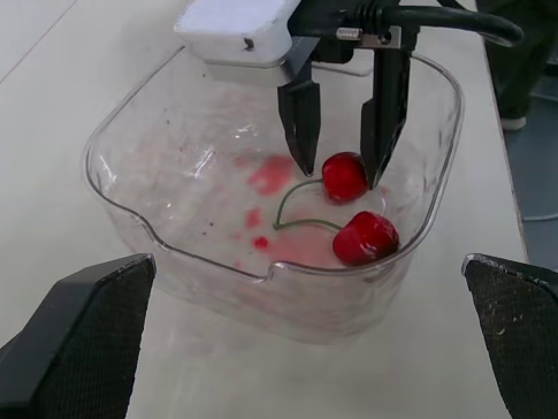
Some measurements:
Query: Now determine: the surface at (222, 370) or the surface at (117, 375), which is farther from the camera?
Result: the surface at (222, 370)
Query: Checking: how far is the surface at (112, 357) from my camera right now?
Result: ~3 inches
Query: Is the surface at (541, 371) nearer than 6 inches to the camera or not?
Result: yes
